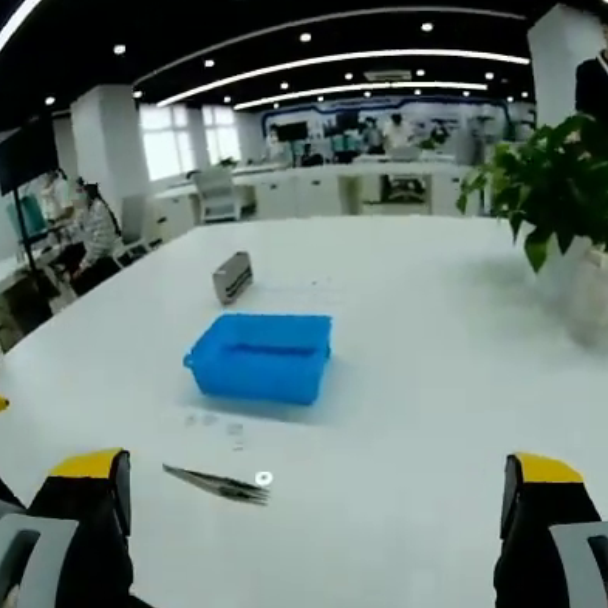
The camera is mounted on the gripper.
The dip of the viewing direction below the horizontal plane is 31 degrees.
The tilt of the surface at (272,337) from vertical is 31 degrees.
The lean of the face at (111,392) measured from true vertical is 90 degrees.
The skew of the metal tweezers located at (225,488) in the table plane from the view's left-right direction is 14 degrees.
